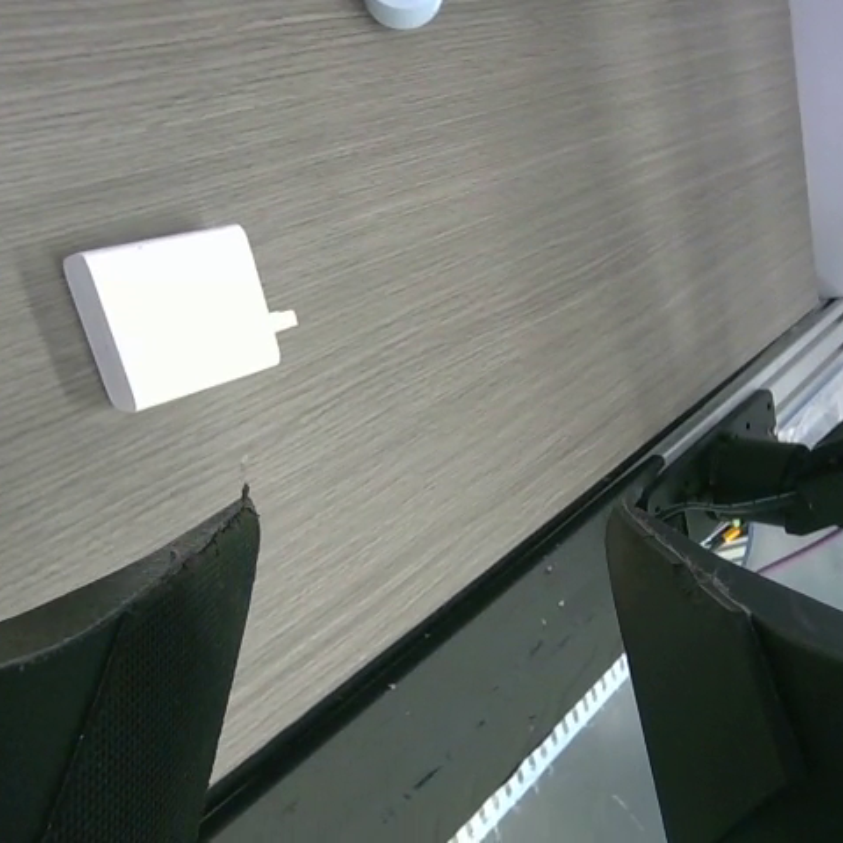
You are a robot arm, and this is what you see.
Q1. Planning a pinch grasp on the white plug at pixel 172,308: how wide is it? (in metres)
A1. Width-wise, the white plug at pixel 172,308 comes in at 0.060 metres.

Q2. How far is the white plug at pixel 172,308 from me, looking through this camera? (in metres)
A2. The range from the camera to the white plug at pixel 172,308 is 0.230 metres.

